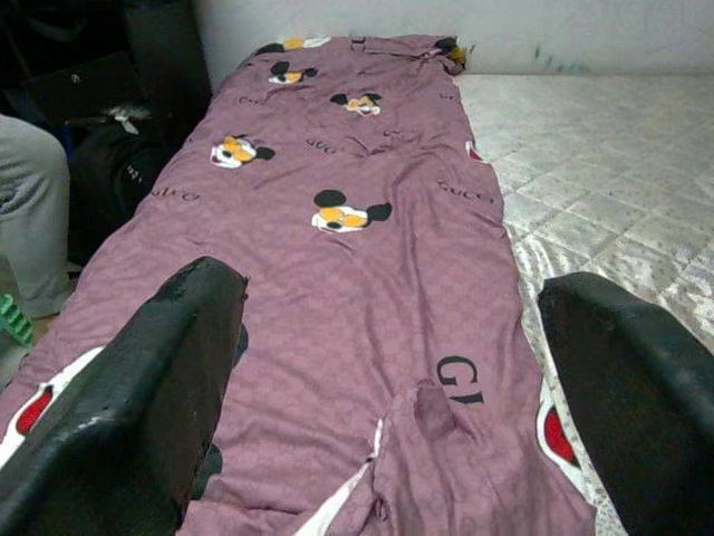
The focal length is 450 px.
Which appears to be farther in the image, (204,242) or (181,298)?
(204,242)

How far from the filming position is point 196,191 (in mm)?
831

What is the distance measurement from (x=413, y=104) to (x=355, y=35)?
378 mm

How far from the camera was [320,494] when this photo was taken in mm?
391

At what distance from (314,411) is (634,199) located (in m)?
0.676

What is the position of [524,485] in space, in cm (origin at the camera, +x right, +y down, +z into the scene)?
(13.6, 17.6, 36.5)

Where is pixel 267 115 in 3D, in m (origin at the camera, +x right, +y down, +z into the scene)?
(-0.201, -0.342, 1.051)

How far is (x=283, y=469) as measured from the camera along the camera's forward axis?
1.349ft

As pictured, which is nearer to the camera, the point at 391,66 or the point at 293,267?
the point at 293,267

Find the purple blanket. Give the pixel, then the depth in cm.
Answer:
(357, 257), 65.9 cm

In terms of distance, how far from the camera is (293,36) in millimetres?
1318

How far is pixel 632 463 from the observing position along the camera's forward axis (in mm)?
72

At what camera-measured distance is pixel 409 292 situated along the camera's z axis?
59.0 cm

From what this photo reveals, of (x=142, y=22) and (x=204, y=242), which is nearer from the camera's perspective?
(x=204, y=242)

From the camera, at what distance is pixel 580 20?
1245 mm

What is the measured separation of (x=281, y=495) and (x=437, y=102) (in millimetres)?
957

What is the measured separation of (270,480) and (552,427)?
275 mm

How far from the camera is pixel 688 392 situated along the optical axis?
61mm
